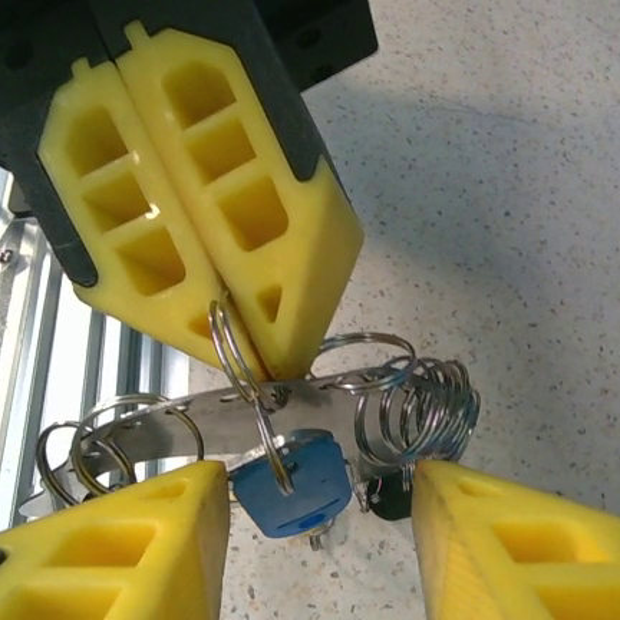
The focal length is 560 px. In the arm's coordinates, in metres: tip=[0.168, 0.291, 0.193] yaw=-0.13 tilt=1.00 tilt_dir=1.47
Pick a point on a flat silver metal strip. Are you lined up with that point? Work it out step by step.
Flat silver metal strip: at (210, 424)
Spot straight below the gripper: (340, 567)
Gap right in the picture ≈ -0.022 m
Gap up in the picture ≈ 0.016 m
Picture right, in the arm's axes = (cos(yaw), sin(yaw)) = (cos(-0.13), sin(-0.13)) = (0.992, -0.130)
Picture up, in the arm's axes = (-sin(yaw), cos(yaw)) = (0.130, 0.992)
Move = gap right · picture right + gap up · picture up = -0.022 · (0.992, -0.130) + 0.016 · (0.130, 0.992) = (-0.020, 0.019) m
Goal = tip + move = (0.168, 0.291) + (-0.020, 0.019) = (0.148, 0.310) m
Length of the move = √((-0.020)² + 0.019²) = 0.028 m
Lined up (within 0.02 m)? 0.028 ≥ 0.02, so no
